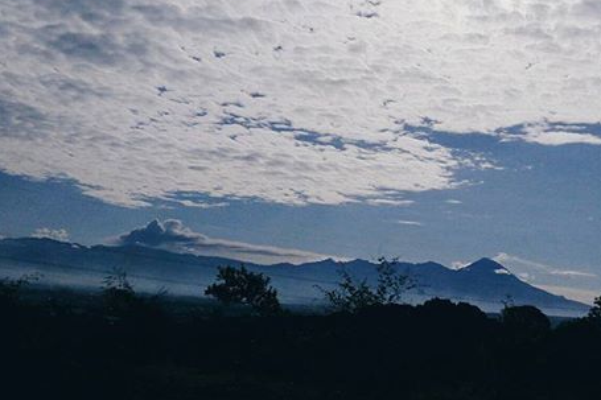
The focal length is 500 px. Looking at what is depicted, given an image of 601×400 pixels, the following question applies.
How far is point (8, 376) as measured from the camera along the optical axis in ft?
74.3

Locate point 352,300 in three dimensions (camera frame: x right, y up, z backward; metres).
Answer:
(5.94, -11.45, -56.30)

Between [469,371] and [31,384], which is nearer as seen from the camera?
[31,384]

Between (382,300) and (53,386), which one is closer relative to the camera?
(53,386)

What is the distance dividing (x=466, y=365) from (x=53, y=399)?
24.0m

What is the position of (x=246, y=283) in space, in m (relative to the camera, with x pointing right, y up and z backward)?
(-6.36, -10.12, -60.80)

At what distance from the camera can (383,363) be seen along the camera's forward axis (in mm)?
32037

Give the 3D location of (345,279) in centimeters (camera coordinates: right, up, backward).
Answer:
(539, -941, -5838)

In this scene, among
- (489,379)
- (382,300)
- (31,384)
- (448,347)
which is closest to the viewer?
(31,384)

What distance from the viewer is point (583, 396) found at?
89.6 feet

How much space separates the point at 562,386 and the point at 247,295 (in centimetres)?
3744

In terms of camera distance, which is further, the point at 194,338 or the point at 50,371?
the point at 194,338

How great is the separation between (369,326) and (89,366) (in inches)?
806

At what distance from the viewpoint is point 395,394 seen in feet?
87.7

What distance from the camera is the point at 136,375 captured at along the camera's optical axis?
2733 centimetres

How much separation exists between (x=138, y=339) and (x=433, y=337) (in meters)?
21.3

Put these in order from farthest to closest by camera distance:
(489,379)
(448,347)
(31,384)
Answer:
(448,347), (489,379), (31,384)

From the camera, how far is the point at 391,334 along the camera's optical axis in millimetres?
36819

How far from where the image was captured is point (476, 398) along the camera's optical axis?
24376mm

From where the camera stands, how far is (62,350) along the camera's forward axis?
27.4 meters

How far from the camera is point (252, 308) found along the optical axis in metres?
60.0

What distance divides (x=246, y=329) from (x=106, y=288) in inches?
594

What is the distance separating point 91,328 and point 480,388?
2772 centimetres
